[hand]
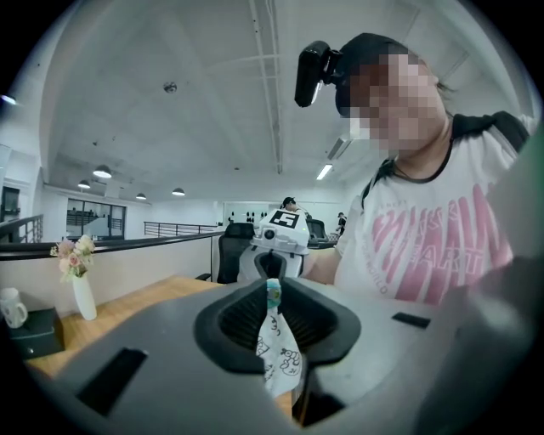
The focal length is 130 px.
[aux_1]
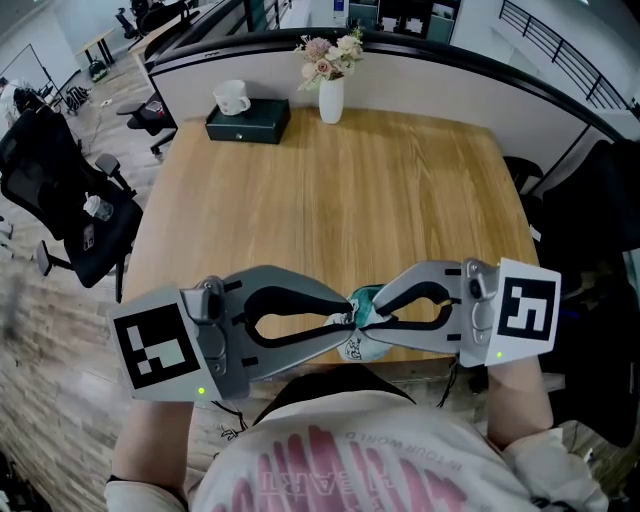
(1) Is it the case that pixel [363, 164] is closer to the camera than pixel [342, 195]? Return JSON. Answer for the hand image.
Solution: {"result": true}
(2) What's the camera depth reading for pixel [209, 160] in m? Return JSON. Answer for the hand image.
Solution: {"result_m": 4.01}
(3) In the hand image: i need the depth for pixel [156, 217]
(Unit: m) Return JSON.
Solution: {"result_m": 4.58}
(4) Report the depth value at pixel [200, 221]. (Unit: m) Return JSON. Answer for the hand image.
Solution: {"result_m": 4.79}
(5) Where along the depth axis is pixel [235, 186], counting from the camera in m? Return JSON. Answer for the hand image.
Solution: {"result_m": 4.95}
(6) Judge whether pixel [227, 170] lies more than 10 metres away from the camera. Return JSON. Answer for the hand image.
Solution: {"result": false}
